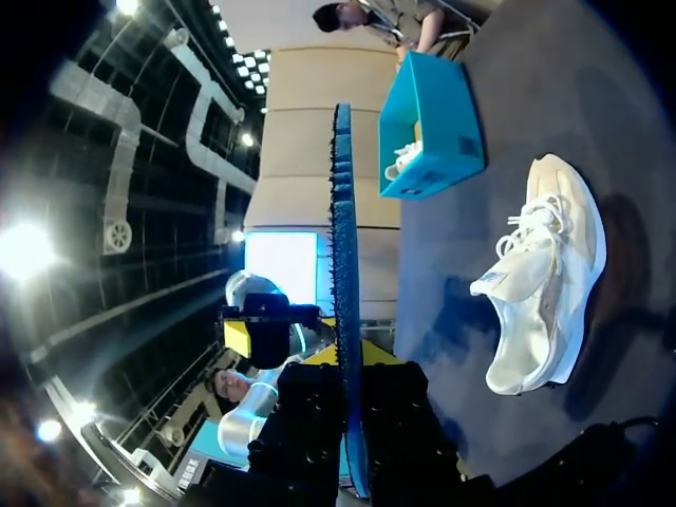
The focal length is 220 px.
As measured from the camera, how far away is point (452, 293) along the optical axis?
19.87 inches

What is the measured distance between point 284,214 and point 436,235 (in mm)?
1656

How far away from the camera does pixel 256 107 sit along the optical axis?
207.73 inches

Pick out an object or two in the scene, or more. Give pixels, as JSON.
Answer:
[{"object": "insole", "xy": [343, 242]}]

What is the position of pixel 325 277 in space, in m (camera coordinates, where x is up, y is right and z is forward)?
(-0.162, -0.248, 2.036)

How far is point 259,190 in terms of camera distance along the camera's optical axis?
6.787 feet

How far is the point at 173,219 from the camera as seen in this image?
4.304m

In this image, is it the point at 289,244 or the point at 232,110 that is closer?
the point at 289,244

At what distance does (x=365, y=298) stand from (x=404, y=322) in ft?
4.510

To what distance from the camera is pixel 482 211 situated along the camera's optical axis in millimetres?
385

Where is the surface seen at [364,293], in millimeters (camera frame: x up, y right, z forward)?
(-335, 121, 2210)

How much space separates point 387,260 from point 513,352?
1922mm

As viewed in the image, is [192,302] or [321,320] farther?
[192,302]

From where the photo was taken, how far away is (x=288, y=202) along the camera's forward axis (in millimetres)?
2034

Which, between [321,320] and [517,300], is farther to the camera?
[321,320]

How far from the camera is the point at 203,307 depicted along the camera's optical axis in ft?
18.643

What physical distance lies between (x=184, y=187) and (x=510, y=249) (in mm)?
6550

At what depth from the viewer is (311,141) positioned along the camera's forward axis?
6.957ft
